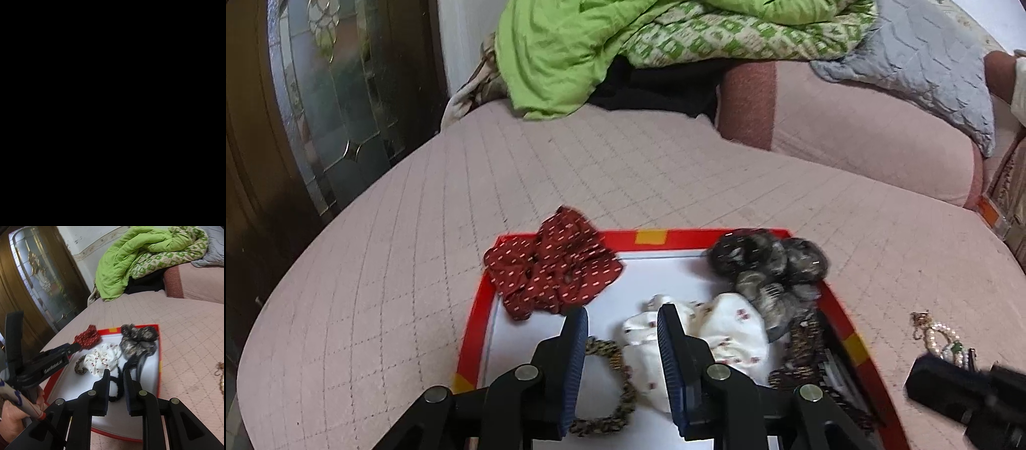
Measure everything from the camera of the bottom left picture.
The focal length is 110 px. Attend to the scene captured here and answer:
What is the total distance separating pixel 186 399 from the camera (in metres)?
0.123

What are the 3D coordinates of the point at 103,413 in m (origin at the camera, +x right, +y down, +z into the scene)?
(-0.007, 0.053, 0.061)

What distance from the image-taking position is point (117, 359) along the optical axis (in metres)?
0.220

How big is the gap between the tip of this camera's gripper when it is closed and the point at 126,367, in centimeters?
5.9

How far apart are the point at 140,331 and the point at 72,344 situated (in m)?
0.147

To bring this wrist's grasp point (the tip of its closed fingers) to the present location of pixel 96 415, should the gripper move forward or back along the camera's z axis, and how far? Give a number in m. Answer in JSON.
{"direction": "back", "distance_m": 0.065}

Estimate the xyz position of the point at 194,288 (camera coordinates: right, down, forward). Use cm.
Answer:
(38.6, -24.4, 34.7)

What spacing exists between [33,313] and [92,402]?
977 mm

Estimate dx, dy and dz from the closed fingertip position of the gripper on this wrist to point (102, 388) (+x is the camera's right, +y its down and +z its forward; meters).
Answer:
(-0.014, -0.002, -0.042)

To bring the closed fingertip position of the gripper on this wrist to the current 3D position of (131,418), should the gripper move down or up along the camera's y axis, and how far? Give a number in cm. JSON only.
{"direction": "down", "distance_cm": 8.4}

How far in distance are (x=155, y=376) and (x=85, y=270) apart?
4.048ft

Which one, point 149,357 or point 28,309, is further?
point 28,309

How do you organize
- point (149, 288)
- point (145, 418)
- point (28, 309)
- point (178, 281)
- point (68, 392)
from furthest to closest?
point (28, 309) > point (149, 288) > point (178, 281) > point (68, 392) > point (145, 418)

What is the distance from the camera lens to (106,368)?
8.07 inches

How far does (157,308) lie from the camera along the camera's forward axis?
387 mm

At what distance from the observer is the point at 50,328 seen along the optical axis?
0.866 m

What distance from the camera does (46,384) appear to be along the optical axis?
0.732ft

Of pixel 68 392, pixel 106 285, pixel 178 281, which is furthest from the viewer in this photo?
pixel 106 285

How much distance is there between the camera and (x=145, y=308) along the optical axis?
1.364 ft

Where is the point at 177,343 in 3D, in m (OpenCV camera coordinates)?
(0.158, 0.012, 0.222)

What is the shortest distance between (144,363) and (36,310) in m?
0.957

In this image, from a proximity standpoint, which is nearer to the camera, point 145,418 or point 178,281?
point 145,418

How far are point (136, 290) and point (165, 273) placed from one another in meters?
0.206

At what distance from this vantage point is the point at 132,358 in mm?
191

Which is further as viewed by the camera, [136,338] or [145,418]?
[136,338]

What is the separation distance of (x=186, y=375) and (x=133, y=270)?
0.616 meters

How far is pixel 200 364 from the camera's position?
0.506 ft
